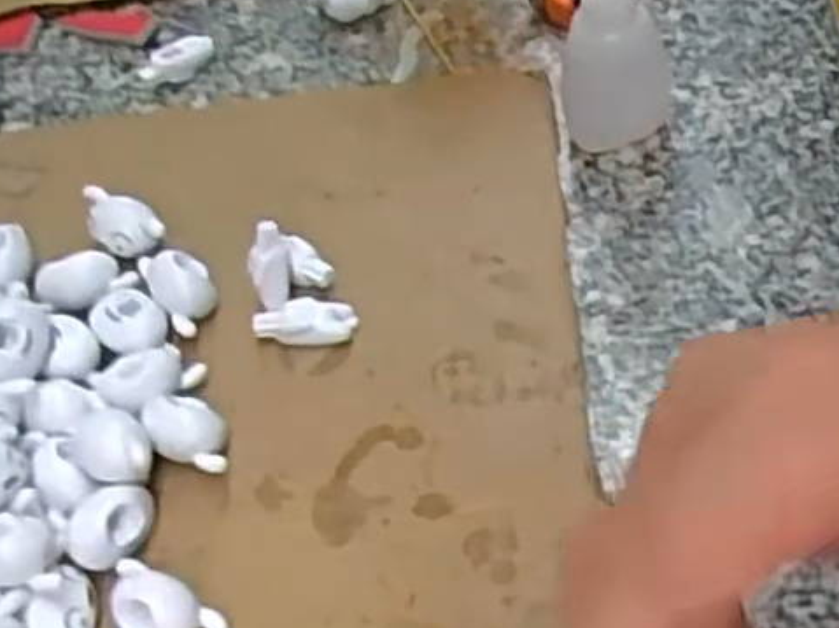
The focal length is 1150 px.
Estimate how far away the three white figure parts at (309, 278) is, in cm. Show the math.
Edges: (276, 223), (276, 344)
Real size ≈ 3.6 cm
Apparent size = 344 - 223 = 121 px
Distance from the camera = focal length × real size / apparent size = 1150 × 3.6 / 121 = 34.2 cm
